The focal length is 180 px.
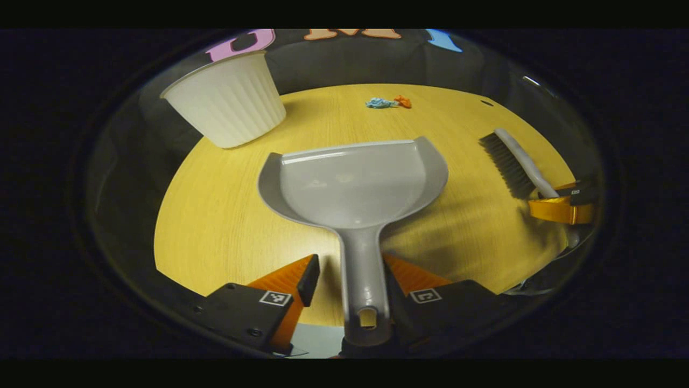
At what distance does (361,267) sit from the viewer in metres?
0.12

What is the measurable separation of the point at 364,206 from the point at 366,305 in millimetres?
118

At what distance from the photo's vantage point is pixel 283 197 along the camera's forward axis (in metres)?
0.20

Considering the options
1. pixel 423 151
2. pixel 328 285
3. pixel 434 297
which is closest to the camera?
pixel 434 297

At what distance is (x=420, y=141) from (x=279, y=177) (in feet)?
0.67

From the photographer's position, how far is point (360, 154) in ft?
0.73

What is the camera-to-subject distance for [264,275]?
0.16 meters

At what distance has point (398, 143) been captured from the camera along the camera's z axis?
0.22 metres

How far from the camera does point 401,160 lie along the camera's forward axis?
21.3 cm

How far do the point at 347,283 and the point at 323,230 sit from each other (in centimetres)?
8.4

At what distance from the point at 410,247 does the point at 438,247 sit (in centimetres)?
3.2

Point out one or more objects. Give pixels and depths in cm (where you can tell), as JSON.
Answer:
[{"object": "grey dustpan", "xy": [355, 178], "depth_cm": 20.8}, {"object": "broom", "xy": [511, 161]}]

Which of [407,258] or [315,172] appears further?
[315,172]

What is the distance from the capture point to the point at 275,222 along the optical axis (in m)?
0.20

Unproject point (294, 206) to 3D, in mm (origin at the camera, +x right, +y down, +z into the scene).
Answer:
(-59, 14, 195)

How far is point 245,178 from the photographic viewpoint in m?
0.25

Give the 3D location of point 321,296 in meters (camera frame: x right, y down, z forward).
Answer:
(-0.023, 0.114, 0.141)

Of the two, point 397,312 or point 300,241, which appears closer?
point 397,312
